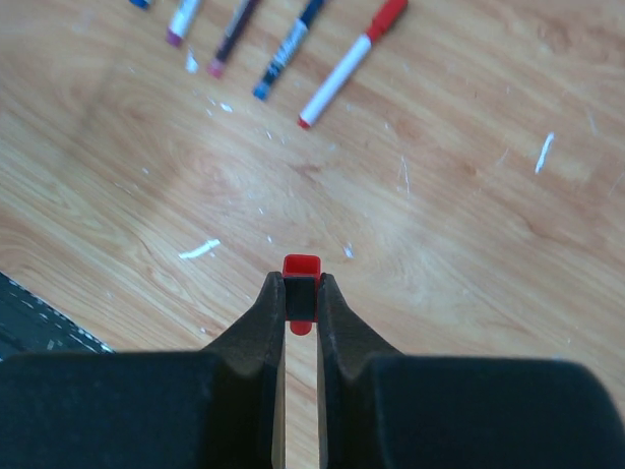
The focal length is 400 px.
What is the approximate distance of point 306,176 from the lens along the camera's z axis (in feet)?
0.925

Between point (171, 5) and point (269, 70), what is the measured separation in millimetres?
93

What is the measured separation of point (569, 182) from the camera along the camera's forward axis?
26.0cm

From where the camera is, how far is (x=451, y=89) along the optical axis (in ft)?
0.866

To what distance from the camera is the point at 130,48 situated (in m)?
0.290

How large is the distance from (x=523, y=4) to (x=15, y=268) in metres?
0.426

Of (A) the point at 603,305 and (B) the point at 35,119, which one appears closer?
(A) the point at 603,305

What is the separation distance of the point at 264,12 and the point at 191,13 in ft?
0.171

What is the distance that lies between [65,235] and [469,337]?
1.039 feet

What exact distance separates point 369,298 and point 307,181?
0.094 m

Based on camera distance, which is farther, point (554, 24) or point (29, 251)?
point (29, 251)

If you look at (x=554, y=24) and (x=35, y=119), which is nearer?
(x=554, y=24)

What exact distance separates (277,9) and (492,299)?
0.251m

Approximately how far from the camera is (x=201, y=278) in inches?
11.77

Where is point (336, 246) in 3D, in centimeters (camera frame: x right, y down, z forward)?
(1.7, 0.9, 28.3)

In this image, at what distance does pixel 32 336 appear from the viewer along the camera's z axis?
323 mm

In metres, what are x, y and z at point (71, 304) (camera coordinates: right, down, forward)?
(-0.195, 0.057, 0.316)

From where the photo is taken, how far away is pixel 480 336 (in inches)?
10.87

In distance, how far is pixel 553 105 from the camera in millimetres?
257

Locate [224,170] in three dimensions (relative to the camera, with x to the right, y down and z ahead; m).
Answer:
(-0.065, -0.047, 0.289)

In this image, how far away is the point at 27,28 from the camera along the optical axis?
0.984 feet
